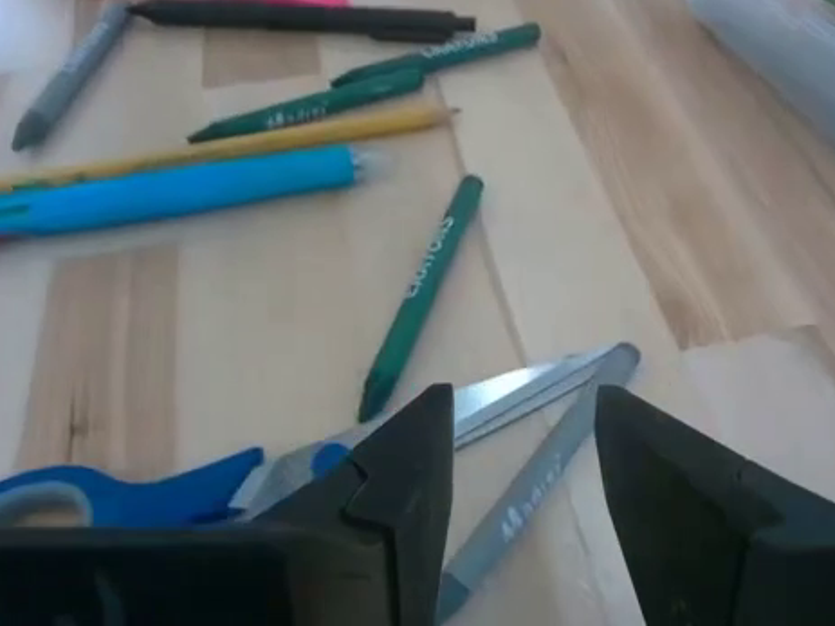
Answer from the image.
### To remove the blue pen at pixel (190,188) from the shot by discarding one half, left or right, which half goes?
left

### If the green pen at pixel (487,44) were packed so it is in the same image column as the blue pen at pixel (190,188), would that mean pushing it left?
yes

